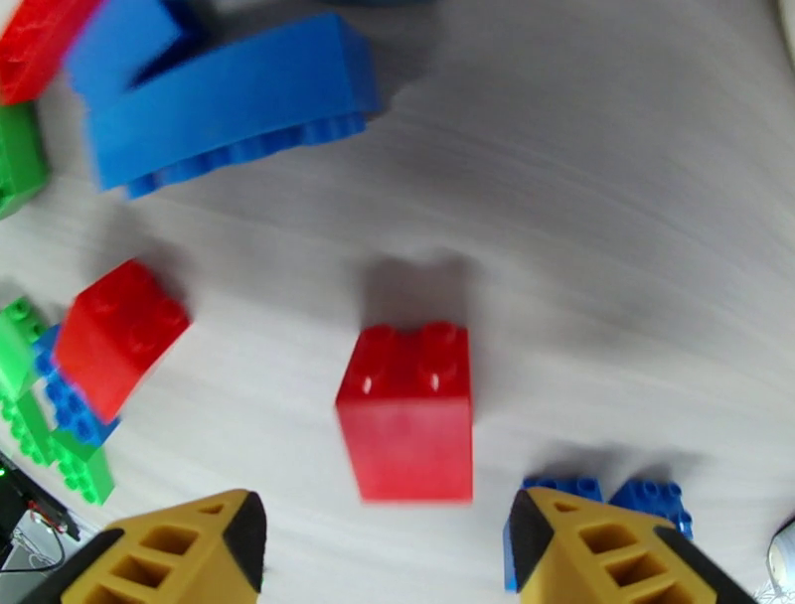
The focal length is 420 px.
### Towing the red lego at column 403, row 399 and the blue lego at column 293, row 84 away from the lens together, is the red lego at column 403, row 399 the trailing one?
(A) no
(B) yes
A

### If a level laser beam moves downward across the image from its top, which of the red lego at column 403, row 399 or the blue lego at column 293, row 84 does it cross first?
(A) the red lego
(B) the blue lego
B

